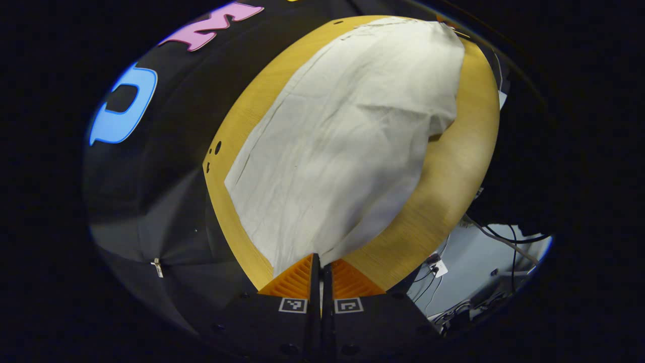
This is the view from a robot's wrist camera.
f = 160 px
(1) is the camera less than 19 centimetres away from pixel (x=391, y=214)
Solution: yes
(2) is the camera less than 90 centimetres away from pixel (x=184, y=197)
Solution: yes
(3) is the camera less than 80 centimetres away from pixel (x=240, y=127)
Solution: yes
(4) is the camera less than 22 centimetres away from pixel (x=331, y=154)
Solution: yes
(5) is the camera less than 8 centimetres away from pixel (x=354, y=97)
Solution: no
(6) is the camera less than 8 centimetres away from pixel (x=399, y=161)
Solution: no
